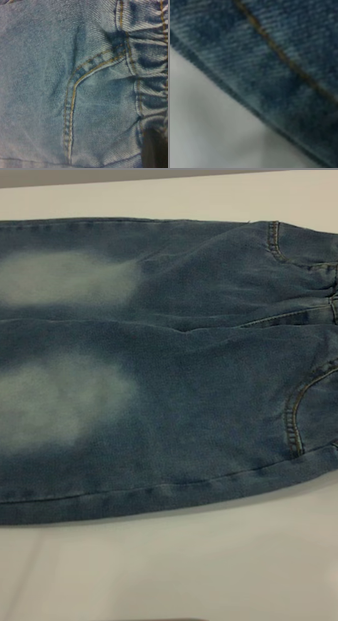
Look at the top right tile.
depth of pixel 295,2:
11.5 centimetres
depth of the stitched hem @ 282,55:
11.8 centimetres
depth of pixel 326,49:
11.7 centimetres
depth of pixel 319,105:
12.1 centimetres
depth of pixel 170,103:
12.8 centimetres
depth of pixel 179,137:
13.0 centimetres
